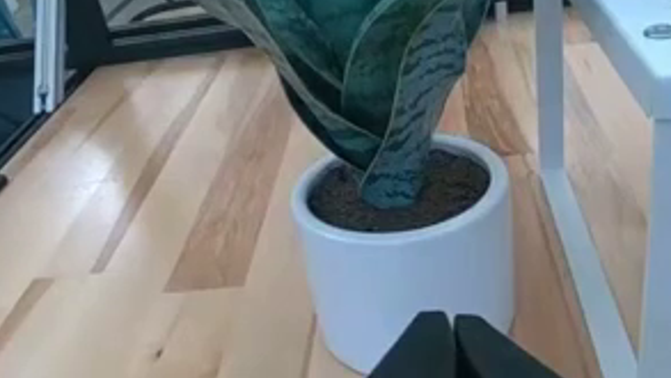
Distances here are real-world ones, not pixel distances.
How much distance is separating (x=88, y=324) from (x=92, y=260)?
6.6 centimetres

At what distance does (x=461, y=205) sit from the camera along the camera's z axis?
31.6 cm

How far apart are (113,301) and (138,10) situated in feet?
1.928

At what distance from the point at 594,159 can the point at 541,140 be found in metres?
0.049

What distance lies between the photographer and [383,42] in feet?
0.871

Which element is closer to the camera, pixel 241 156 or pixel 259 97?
pixel 241 156

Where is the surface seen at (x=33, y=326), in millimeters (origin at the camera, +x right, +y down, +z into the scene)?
(-164, 75, 414)

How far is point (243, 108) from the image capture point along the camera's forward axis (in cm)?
63.1

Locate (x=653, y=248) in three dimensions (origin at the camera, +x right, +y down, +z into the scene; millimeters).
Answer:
(93, 17, 213)

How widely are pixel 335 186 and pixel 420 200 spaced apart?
4.0 centimetres

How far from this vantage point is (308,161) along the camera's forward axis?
0.525 m

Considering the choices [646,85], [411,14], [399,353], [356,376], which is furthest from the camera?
[356,376]

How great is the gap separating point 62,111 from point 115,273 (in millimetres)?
308

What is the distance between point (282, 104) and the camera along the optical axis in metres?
0.621

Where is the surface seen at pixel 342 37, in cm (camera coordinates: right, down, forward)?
(0.3, -5.7, 28.6)

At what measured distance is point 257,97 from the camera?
0.645 metres

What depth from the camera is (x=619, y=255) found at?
376mm

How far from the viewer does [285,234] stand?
0.448m

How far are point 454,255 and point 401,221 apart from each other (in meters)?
0.029

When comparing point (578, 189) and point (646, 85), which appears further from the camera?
point (578, 189)

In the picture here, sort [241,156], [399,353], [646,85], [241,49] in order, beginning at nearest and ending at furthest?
[399,353] < [646,85] < [241,156] < [241,49]

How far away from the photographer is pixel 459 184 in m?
0.327

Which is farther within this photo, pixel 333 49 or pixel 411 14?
pixel 333 49
